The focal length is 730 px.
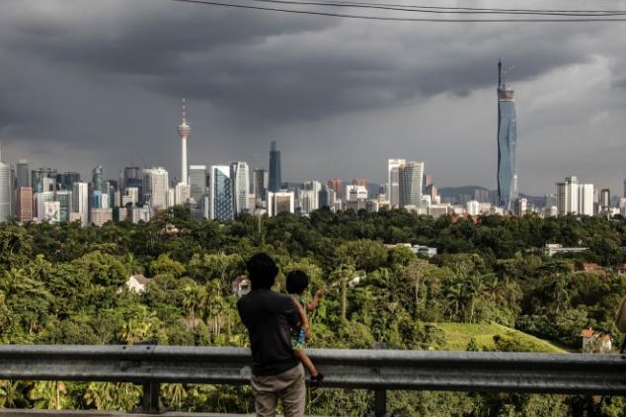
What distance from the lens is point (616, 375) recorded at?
5497 mm

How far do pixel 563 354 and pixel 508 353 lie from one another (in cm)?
41

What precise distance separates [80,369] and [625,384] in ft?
13.8

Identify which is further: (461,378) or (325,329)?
(325,329)

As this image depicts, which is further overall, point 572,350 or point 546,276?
point 546,276

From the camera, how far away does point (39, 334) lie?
40.0 metres

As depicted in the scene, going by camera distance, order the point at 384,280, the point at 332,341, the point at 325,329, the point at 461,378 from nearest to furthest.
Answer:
the point at 461,378, the point at 332,341, the point at 325,329, the point at 384,280

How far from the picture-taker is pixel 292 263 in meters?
71.8

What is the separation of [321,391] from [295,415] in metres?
21.2

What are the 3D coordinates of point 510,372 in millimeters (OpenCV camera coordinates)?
(1501, 1242, 5519)

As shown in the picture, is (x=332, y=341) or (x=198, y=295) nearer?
(x=332, y=341)

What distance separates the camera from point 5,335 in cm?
3860

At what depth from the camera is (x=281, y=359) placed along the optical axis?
4978 mm

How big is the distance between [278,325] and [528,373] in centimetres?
199

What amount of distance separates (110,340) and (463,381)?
38.7 m

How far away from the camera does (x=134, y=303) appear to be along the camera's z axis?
178 feet

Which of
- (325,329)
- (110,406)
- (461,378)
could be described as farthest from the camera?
(325,329)

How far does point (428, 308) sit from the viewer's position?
62.9 metres

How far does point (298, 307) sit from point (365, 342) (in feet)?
119

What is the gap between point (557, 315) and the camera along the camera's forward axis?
62506mm

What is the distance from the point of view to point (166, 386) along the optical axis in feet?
74.0

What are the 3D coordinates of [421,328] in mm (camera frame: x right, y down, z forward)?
(6890, 7672, 46380)

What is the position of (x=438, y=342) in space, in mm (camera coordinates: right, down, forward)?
(7959, 8484, 45998)
